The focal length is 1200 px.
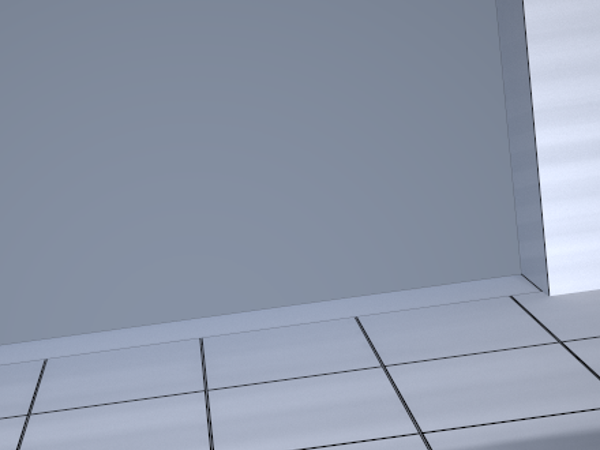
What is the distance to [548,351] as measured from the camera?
4098 mm

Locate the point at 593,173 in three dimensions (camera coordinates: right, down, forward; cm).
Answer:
(109, -20, 461)

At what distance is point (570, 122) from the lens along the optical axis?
180 inches

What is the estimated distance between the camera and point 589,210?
15.2 ft

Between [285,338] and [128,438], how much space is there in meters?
0.97

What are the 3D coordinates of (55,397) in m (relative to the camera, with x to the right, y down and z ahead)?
(-0.85, 0.60, 4.16)

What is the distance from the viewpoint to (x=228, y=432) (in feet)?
12.1

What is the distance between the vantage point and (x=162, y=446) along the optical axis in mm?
3633

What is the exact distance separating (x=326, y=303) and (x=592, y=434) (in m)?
1.70

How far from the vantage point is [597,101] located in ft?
15.0

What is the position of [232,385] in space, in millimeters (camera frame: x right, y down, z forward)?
(-231, 541, 4095)

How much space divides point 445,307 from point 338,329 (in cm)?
43

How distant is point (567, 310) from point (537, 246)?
13.3 inches

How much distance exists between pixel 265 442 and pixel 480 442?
62cm

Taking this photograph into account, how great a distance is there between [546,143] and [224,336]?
1.41 m

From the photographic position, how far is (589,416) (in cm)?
353

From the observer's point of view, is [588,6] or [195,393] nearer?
[195,393]

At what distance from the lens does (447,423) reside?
3585 millimetres

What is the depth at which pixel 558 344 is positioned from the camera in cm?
416
